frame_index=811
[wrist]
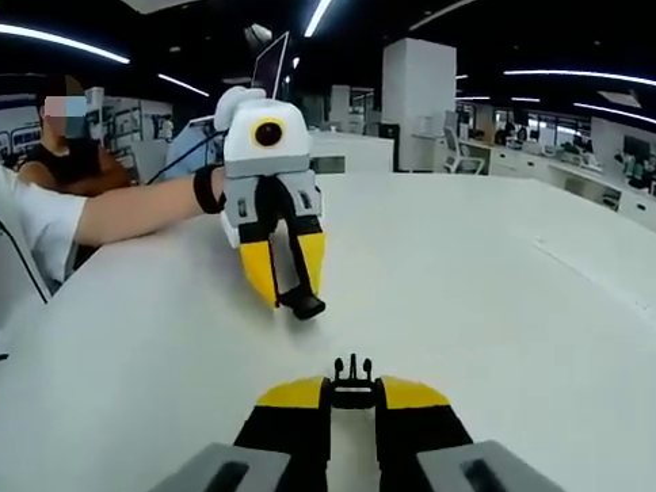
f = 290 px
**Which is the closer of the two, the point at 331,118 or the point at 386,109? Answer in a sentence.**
The point at 386,109 sits closer.

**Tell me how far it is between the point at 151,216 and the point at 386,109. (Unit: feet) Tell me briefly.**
About 16.8 ft apart.

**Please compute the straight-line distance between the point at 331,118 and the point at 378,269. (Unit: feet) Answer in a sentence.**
It's about 18.8 ft.

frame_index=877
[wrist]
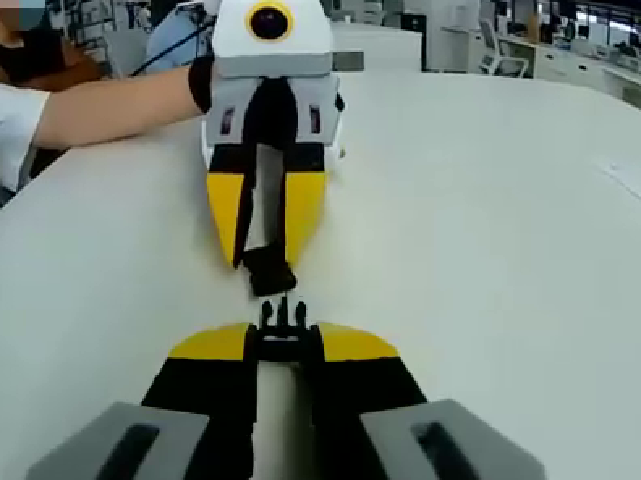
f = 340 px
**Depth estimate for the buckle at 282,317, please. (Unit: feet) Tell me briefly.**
0.5 ft from the camera.

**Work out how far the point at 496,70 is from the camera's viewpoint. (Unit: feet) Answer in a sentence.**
That's 8.6 ft.

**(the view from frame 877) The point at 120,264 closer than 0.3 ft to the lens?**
No.

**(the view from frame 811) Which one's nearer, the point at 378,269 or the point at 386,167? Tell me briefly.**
Going with the point at 378,269.

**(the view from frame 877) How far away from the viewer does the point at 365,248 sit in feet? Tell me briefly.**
Somewhere near 0.6 ft.

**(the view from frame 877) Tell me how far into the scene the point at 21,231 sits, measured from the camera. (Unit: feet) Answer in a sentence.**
That's 0.6 ft.

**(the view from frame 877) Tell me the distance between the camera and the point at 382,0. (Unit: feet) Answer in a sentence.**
It's roughly 14.6 ft from the lens.

